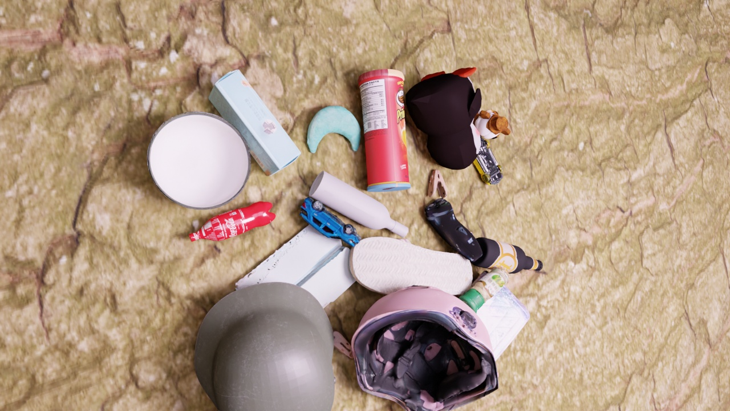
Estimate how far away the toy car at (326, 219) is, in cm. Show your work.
Edge pixels: (301, 204), (357, 244)
True span: about 11.8 cm
Apparent span = sqrt((357 - 301)^2 + (244 - 204)^2) = 69 px
Focal length: about 520 px
Depth = focal length * true span / apparent span = 520 * 11.8 / 69 = 88.9 cm
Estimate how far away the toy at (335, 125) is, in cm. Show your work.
Edge pixels: (307, 130), (361, 130)
True span: about 9.9 cm
Apparent span = 361 - 307 = 54 px
Depth = focal length * true span / apparent span = 520 * 9.9 / 54 = 95.3 cm
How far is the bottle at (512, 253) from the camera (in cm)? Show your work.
Edge pixels: (482, 252), (542, 264)
True span: about 12.6 cm
Apparent span = sqrt((542 - 482)^2 + (264 - 252)^2) = 61 px
Depth = focal length * true span / apparent span = 520 * 12.6 / 61 = 107.4 cm
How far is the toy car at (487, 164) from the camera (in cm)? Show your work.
Edge pixels: (480, 138), (501, 178)
True span: about 9.5 cm
Apparent span = sqrt((501 - 480)^2 + (178 - 138)^2) = 45 px
Depth = focal length * true span / apparent span = 520 * 9.5 / 45 = 109.8 cm
